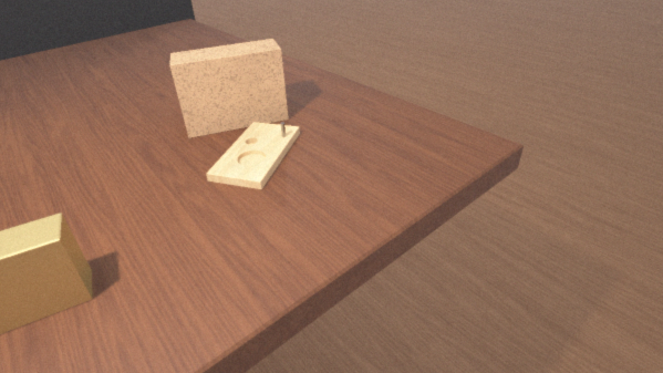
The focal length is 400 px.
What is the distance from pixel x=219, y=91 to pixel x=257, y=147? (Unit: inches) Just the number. 3.1
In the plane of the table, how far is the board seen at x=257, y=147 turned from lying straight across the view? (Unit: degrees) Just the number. 74
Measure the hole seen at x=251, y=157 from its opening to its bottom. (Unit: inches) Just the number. 0.2
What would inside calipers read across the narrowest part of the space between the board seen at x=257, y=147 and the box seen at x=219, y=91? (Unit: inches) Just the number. 0.2
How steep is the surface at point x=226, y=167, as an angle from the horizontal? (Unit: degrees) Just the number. 0
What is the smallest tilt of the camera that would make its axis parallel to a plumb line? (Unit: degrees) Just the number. 53
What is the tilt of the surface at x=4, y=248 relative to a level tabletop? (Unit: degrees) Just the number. 0
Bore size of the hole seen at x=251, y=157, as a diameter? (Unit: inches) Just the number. 1.1
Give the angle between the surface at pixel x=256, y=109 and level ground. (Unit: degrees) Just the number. 90
